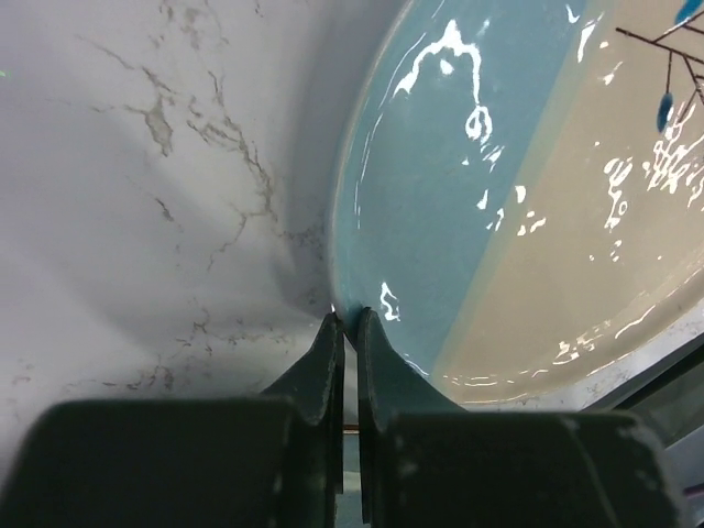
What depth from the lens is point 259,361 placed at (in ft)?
0.506

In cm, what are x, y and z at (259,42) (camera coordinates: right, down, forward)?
(-2.3, -5.2, 9.9)

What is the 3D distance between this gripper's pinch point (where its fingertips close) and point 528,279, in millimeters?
76

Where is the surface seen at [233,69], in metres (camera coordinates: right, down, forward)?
(-0.029, -0.046, 0.100)

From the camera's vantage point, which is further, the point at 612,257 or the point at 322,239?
the point at 612,257

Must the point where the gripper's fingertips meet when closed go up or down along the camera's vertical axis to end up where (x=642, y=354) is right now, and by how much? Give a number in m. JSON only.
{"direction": "down", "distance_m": 0.037}

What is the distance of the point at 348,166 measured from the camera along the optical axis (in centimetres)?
12.2

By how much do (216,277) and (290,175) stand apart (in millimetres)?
38

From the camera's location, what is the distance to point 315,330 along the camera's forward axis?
156 mm

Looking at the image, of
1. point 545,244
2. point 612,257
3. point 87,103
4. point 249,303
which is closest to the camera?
point 87,103

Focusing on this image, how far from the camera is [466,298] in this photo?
16.7 centimetres

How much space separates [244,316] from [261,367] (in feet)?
0.084

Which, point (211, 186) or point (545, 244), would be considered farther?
point (545, 244)

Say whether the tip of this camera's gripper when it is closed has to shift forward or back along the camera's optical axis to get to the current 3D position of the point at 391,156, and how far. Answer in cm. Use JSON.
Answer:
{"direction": "back", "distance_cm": 2.5}

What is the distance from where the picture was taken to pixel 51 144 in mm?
95

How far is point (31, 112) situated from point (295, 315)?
0.295 feet

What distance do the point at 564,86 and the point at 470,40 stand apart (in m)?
0.038

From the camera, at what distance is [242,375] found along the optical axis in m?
0.155

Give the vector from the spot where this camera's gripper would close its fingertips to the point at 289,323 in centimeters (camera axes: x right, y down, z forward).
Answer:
(-2.2, 0.2, 0.1)

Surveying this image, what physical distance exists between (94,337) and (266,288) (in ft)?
0.170

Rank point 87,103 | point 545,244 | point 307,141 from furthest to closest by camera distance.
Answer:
point 545,244, point 307,141, point 87,103

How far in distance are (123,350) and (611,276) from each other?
0.650 feet

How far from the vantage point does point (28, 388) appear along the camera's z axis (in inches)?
5.00

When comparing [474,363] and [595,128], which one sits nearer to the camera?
[595,128]

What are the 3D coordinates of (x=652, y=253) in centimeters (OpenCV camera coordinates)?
(13.5, -0.5, 19.6)

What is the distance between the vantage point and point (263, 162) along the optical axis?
115 mm

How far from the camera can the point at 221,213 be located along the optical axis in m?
0.119
